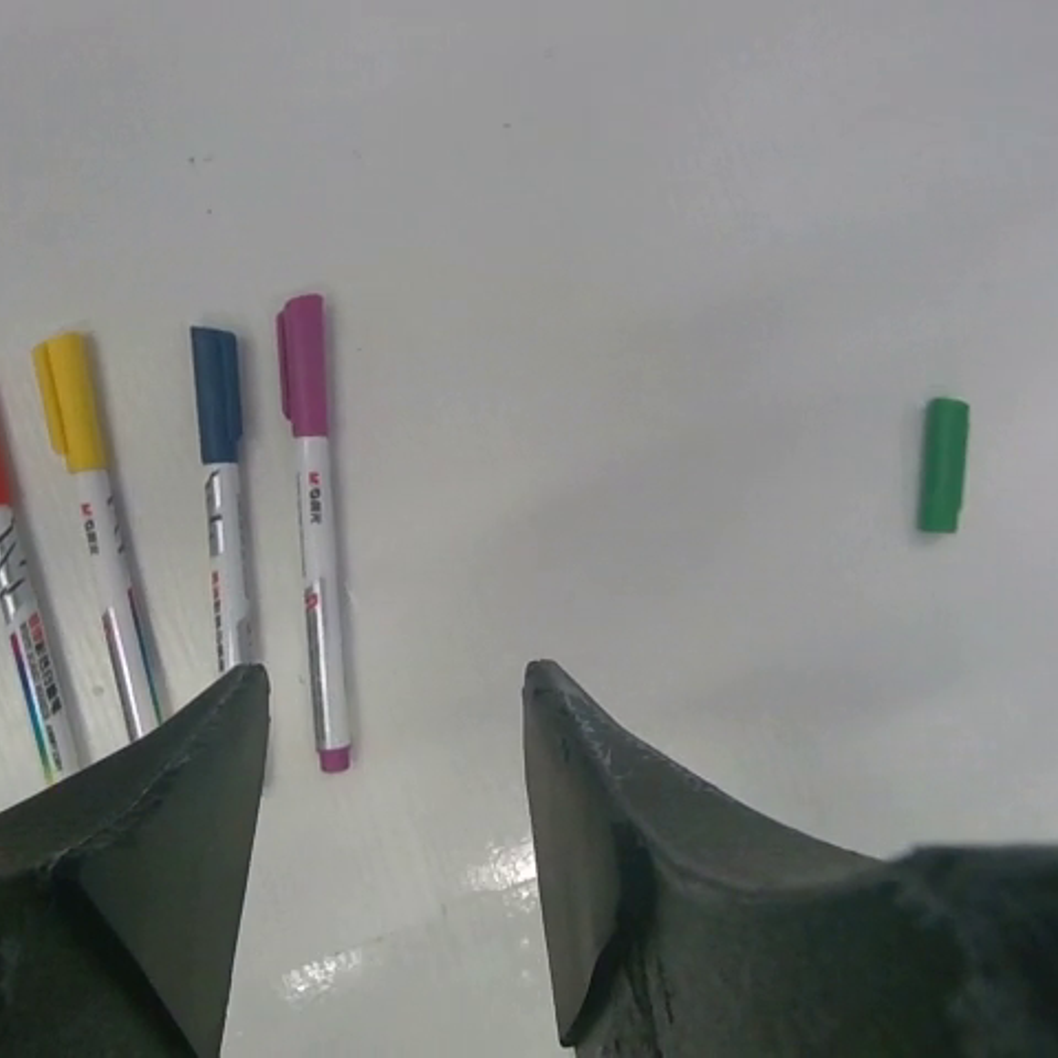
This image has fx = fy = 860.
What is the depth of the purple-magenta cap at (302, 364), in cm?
25.4
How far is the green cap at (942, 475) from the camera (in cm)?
26.7
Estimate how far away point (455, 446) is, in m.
0.264
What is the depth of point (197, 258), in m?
0.259
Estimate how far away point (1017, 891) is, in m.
0.033
